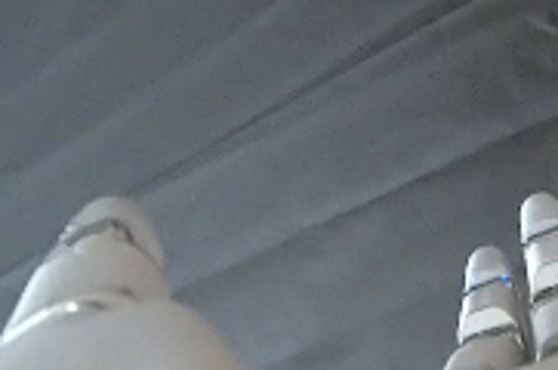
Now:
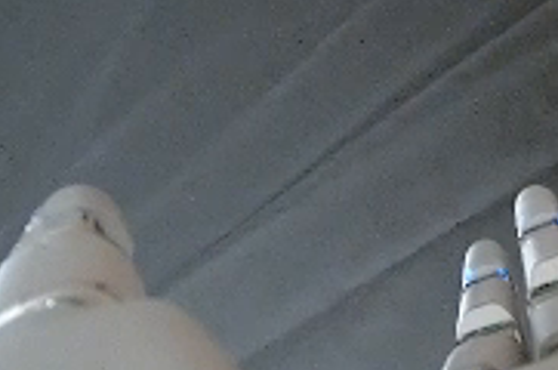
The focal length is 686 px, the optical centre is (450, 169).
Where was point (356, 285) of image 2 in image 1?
[310, 224]
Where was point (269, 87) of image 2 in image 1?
[245, 19]
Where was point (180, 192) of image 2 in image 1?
[145, 111]
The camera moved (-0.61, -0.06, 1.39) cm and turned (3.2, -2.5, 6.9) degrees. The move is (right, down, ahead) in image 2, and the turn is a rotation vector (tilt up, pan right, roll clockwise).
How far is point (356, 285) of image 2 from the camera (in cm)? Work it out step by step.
In image 1: (310, 224)
Lens distortion: small, but non-square pixels can throw off triangulation
Depth by eye ~ 55.5 cm
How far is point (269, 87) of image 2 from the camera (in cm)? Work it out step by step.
In image 1: (245, 19)
Lens distortion: small, but non-square pixels can throw off triangulation
Depth by eye ~ 61.7 cm
